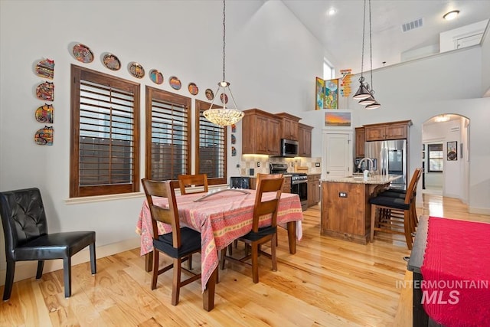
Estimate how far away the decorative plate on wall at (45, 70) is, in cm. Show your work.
Endpoints: (46, 58), (46, 79)
Physical span ≈ 22.8 cm
Apparent span = 79 - 58 = 21 px
Focal length ≈ 220 px
Depth = focal length · physical span / apparent span = 220 · 22.8 / 21 = 238.9 cm
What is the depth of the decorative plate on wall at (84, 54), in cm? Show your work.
Endpoints: (72, 53), (93, 53)
Physical span ≈ 25.4 cm
Apparent span = 93 - 72 = 21 px
Depth = focal length · physical span / apparent span = 220 · 25.4 / 21 = 266.1 cm
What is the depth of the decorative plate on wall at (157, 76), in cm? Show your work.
Endpoints: (156, 69), (156, 84)
Physical span ≈ 22.6 cm
Apparent span = 84 - 69 = 15 px
Depth = focal length · physical span / apparent span = 220 · 22.6 / 15 = 331.5 cm
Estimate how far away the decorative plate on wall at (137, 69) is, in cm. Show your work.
Endpoints: (127, 70), (144, 70)
Physical span ≈ 24.2 cm
Apparent span = 144 - 127 = 17 px
Depth = focal length · physical span / apparent span = 220 · 24.2 / 17 = 313.2 cm
